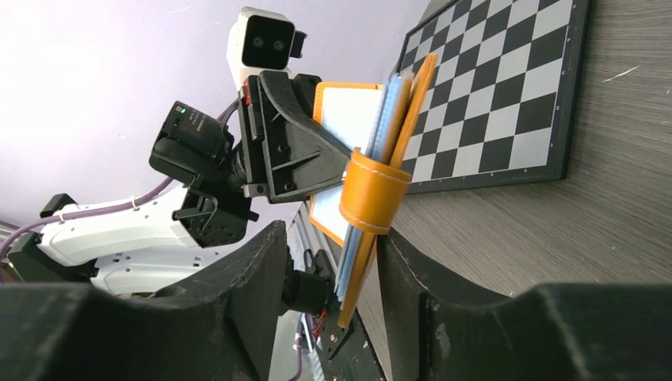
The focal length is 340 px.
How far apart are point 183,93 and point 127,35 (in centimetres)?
12.6

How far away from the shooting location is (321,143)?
22.3cm

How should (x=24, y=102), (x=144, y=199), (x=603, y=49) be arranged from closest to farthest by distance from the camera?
(x=603, y=49)
(x=144, y=199)
(x=24, y=102)

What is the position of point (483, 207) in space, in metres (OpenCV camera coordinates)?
(0.150, 0.016, 0.352)

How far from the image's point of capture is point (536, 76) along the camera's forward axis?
327 millimetres

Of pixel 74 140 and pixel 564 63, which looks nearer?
pixel 564 63

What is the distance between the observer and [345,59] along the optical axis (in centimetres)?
70.1

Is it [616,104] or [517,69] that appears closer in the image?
[616,104]

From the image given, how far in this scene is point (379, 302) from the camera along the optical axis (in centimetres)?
44.6

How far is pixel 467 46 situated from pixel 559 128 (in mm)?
208

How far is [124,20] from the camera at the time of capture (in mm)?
584

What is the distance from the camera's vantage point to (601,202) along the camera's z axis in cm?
25.8

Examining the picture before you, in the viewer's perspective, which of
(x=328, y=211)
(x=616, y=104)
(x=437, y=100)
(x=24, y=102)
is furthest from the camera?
(x=24, y=102)

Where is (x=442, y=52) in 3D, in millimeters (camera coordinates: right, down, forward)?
(150, -198, 487)

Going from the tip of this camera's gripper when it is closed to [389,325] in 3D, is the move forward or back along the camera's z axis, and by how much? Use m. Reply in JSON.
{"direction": "back", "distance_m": 0.034}

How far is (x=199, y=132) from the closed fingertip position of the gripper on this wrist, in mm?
210

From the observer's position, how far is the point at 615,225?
24.4 cm

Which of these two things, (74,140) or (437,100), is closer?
(437,100)

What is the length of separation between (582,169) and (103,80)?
733 mm

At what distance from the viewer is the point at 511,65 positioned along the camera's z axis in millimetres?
361

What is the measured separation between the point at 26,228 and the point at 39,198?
352 mm

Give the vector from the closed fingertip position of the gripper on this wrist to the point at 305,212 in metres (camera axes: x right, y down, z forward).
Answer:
(-0.072, 0.031, 0.645)

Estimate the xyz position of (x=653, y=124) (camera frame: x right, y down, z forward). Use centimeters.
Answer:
(22.9, -4.9, 24.6)

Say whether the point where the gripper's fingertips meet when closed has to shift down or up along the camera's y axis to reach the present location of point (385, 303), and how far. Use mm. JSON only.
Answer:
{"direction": "down", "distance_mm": 23}

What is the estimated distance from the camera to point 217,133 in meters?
0.316

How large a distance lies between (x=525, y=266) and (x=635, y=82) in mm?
169

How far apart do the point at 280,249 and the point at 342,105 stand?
0.390 feet
